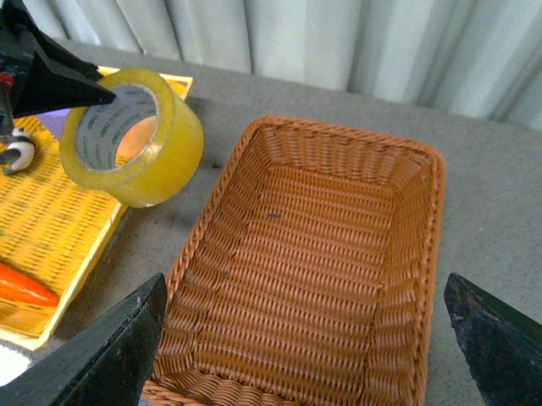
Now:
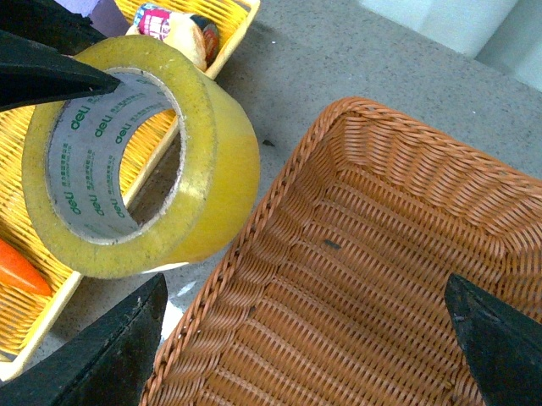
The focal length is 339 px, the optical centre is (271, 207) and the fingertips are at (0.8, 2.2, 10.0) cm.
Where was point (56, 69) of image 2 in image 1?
[86, 83]
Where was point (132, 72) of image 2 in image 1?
[123, 85]
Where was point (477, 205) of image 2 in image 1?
[364, 165]
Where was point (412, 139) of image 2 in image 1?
[309, 132]
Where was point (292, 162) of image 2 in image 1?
[231, 160]
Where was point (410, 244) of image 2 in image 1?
[329, 203]
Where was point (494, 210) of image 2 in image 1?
[376, 165]
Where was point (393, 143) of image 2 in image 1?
[299, 139]
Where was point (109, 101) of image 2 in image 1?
[108, 112]
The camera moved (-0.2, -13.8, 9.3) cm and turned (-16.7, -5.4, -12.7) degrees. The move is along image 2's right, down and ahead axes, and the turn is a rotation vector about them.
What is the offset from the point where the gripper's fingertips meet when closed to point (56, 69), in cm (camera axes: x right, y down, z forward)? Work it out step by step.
Same point in image 1: (86, 83)
Lens distortion: small
Corrected for the turn = (86, 83) rotated by (16.7, 5.4, 12.7) degrees = (143, -79)
Disparity in y = -79 − 69 = -148 px
Pixels from centre = -79 − 207 = -286 px
Depth = (focal length × move down − pixels from centre × move ahead) ÷ disparity = (339 × (-13.8) − (-286) × 9.3) ÷ (-148) = (-4678.2 − (-2659.8)) ÷ (-148) = -2018.4 ÷ (-148) = 13.6 cm
Right of the camera ≈ -8.8 cm
Down from the camera ≈ -5.6 cm
Offset = (right, down, depth) − fingertips = (-8.8, -5.6, 13.6) − (0.8, 2.2, 10.0) = (-9.6, -7.8, 3.6) cm
If I closed now, would that point be between the fingertips? no
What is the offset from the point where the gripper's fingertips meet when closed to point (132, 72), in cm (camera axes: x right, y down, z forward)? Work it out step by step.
Same point in image 1: (123, 85)
Lens distortion: small
Corrected for the turn = (123, 85) rotated by (16.7, 5.4, 12.7) degrees = (183, -69)
Disparity in y = -69 − 72 = -141 px
Pixels from centre = -69 − 207 = -276 px
Depth = (focal length × move down − pixels from centre × move ahead) ÷ disparity = (339 × (-13.8) − (-276) × 9.3) ÷ (-141) = (-4678.2 − (-2566.8)) ÷ (-141) = -2111.4 ÷ (-141) = 15.0 cm
Right of the camera = (x − centre x) × depth ÷ focal length = (132 − 271) × 15.0 ÷ 339 = -6.2 cm
Down from the camera = (y − centre y) × depth ÷ focal length = (72 − 207) × 15.0 ÷ 339 = -6.0 cm
Offset = (right, down, depth) − fingertips = (-6.2, -6.0, 15.0) − (0.8, 2.2, 10.0) = (-7.0, -8.2, 5.0) cm
If I closed now, would that point be between the fingertips? no
